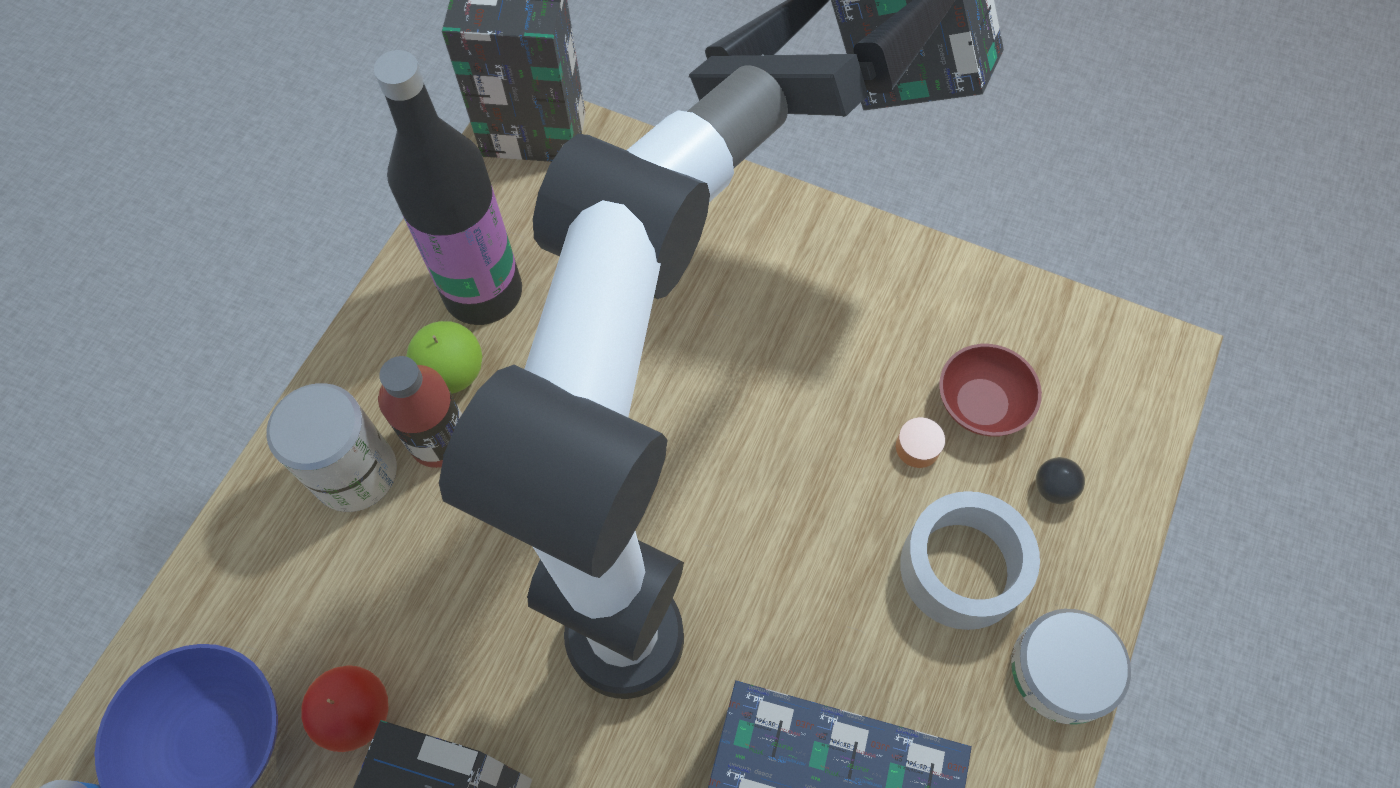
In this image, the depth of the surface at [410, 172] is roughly seven hundred eighty-six millimetres.
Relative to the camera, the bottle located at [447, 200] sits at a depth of eight hundred three millimetres.
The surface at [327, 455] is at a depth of eight hundred three millimetres.
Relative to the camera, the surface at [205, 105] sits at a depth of two thousand two hundred twenty-seven millimetres.
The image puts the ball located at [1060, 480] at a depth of eight hundred sixty-five millimetres.
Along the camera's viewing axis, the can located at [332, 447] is eight hundred five millimetres out.
